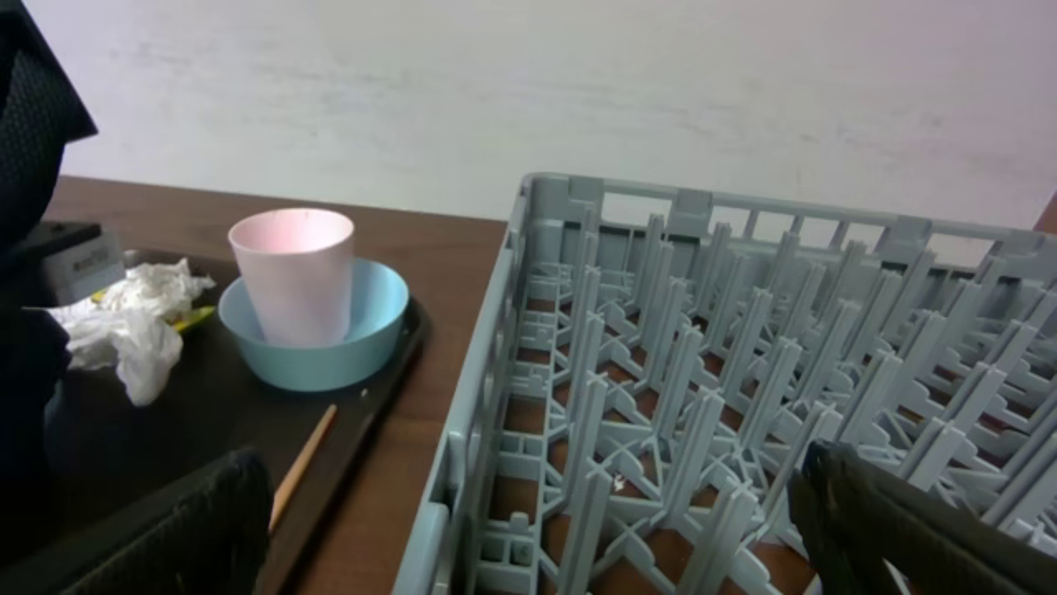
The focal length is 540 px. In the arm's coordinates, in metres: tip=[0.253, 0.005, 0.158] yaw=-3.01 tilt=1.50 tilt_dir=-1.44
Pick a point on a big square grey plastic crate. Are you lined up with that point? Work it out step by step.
Big square grey plastic crate: at (717, 399)
Spot straight below the gripper: below the picture
Offset right in the picture ~ 0.091 m
Offset up in the picture ~ 0.121 m
Picture right, in the arm's axes = (cos(yaw), sin(yaw)) = (cos(-3.01), sin(-3.01)) = (-0.991, -0.131)
Picture up, in the arm's axes = (-sin(yaw), cos(yaw)) = (0.131, -0.991)
Move = offset right * picture right + offset up * picture up = 0.091 * (-0.991, -0.131) + 0.121 * (0.131, -0.991) = (-0.074, -0.132) m
Target = tip + move = (0.253, 0.005) + (-0.074, -0.132) = (0.179, -0.127) m
Distance to move = sqrt((-0.074)**2 + (-0.132)**2) = 0.151 m
Lined up (within 0.02 m)? 0.151 >= 0.02, so no
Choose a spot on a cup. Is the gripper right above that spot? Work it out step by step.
Cup: at (314, 313)
Spot straight below the gripper: below the picture
Offset right in the picture ~ -0.128 m
Offset up in the picture ~ 0.226 m
Picture right, in the arm's axes = (cos(yaw), sin(yaw)) = (cos(-3.01), sin(-3.01)) = (-0.991, -0.131)
Picture up, in the arm's axes = (-sin(yaw), cos(yaw)) = (0.131, -0.991)
Move = offset right * picture right + offset up * picture up = -0.128 * (-0.991, -0.131) + 0.226 * (0.131, -0.991) = (0.156, -0.207) m
Target = tip + move = (0.253, 0.005) + (0.156, -0.207) = (0.409, -0.202) m
Distance to move = sqrt(0.156**2 + (-0.207)**2) = 0.259 m
Lined up (within 0.02 m)? 0.259 >= 0.02, so no
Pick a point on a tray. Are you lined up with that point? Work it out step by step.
Tray: at (126, 448)
Spot straight below the gripper: below the picture
Offset right in the picture ~ -0.209 m
Offset up in the picture ~ 0.146 m
Picture right, in the arm's axes = (cos(yaw), sin(yaw)) = (cos(-3.01), sin(-3.01)) = (-0.991, -0.131)
Picture up, in the arm's axes = (-sin(yaw), cos(yaw)) = (0.131, -0.991)
Move = offset right * picture right + offset up * picture up = -0.209 * (-0.991, -0.131) + 0.146 * (0.131, -0.991) = (0.226, -0.117) m
Target = tip + move = (0.253, 0.005) + (0.226, -0.117) = (0.479, -0.112) m
Distance to move = sqrt(0.226**2 + (-0.117)**2) = 0.254 m
Lined up (within 0.02 m)? 0.254 >= 0.02, so no
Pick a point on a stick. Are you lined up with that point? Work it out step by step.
Stick: at (291, 480)
Spot straight below the gripper: below the picture
Offset right in the picture ~ -0.113 m
Offset up in the picture ~ 0.131 m
Picture right, in the arm's axes = (cos(yaw), sin(yaw)) = (cos(-3.01), sin(-3.01)) = (-0.991, -0.131)
Picture up, in the arm's axes = (-sin(yaw), cos(yaw)) = (0.131, -0.991)
Move = offset right * picture right + offset up * picture up = -0.113 * (-0.991, -0.131) + 0.131 * (0.131, -0.991) = (0.129, -0.115) m
Target = tip + move = (0.253, 0.005) + (0.129, -0.115) = (0.382, -0.110) m
Distance to move = sqrt(0.129**2 + (-0.115)**2) = 0.173 m
Lined up (within 0.02 m)? 0.173 >= 0.02, so no
